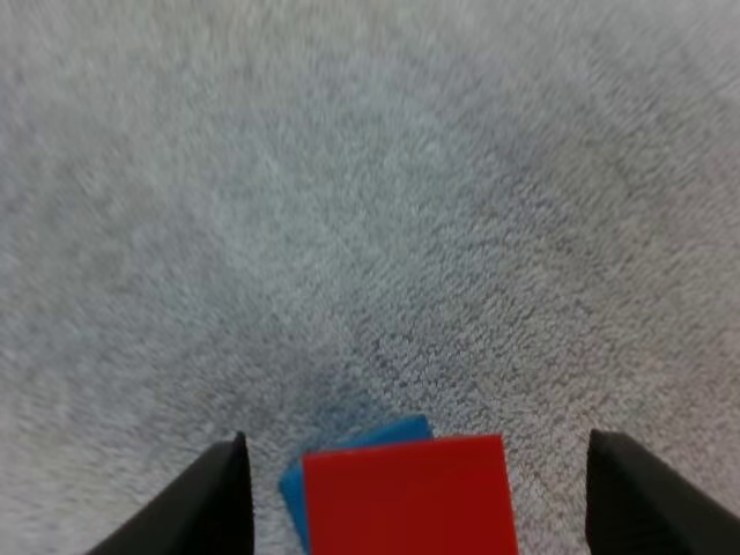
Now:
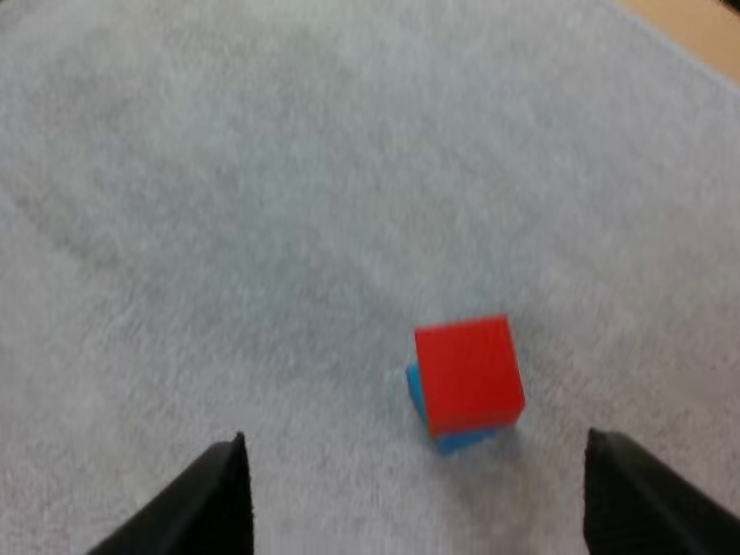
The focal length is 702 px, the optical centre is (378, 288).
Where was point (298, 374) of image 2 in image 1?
[72, 441]
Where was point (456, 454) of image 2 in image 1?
out of view
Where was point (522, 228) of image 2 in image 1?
[500, 198]
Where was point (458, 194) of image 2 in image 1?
[396, 123]
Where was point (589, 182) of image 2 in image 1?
[616, 127]
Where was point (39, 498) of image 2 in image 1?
out of view
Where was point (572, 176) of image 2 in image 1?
[591, 114]
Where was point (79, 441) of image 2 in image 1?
out of view
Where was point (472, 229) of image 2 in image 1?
[416, 191]
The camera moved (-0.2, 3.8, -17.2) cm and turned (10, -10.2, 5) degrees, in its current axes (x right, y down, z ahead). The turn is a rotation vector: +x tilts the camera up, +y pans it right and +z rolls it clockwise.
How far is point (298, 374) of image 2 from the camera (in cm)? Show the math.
In image 1: (72, 441)
Lens distortion: small
Corrected for the turn = (72, 441) rotated by (-10, 10.2, -5) degrees = (218, 584)
Shift in y = 584 - 374 = 210 px
Pixels from centre = 584 - 288 = 296 px
Depth = (focal length · move down - pixels from centre · move ahead) / shift = (702 · 3.8 - 296 · (-17.2)) / 210 = (2667.6 - (-5091.2)) / 210 = 7758.8 / 210 = 36.9 cm
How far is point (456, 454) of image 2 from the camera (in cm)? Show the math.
In image 1: out of view, so can't triangulate
Estimated depth ≈ 34.8 cm
